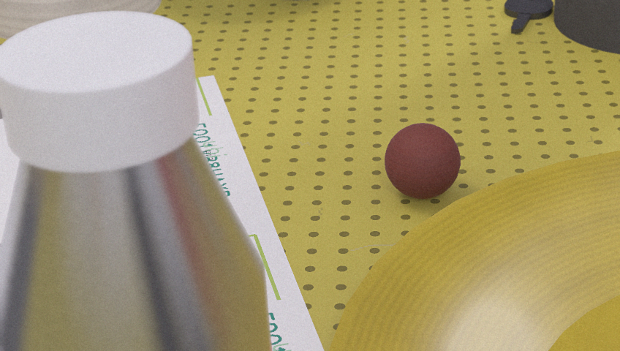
<question>Range to the spot at pixel (501, 202)?</question>
<answer>Around 38 centimeters</answer>
<question>Range to the spot at pixel (284, 137)?</question>
<answer>Around 46 centimeters</answer>
<question>Range to the key @ (526, 12)?</question>
<answer>Around 55 centimeters</answer>
<question>Range to the ball @ (422, 161)?</question>
<answer>Around 40 centimeters</answer>
